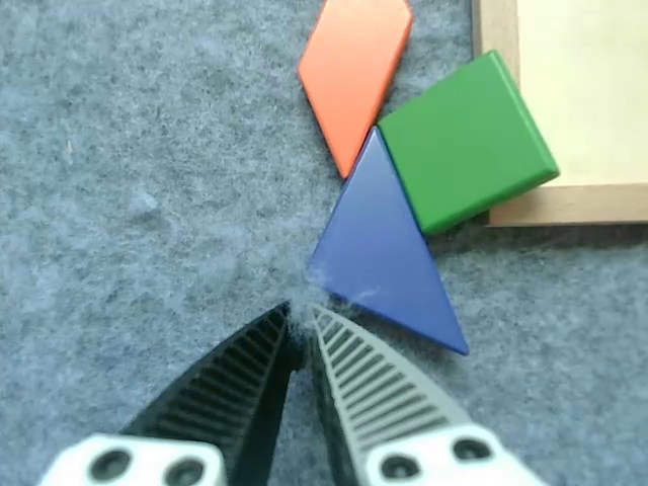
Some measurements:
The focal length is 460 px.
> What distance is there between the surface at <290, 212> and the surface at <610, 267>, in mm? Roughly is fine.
approximately 90 mm
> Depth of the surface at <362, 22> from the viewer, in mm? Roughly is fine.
approximately 126 mm
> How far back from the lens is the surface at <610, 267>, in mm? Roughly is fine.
approximately 126 mm
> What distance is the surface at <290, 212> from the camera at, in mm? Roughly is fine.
approximately 134 mm
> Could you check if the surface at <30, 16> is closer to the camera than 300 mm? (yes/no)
yes
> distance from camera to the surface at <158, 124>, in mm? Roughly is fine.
approximately 138 mm
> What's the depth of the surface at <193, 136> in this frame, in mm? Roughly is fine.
approximately 137 mm
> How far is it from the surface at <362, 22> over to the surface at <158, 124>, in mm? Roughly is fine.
approximately 66 mm
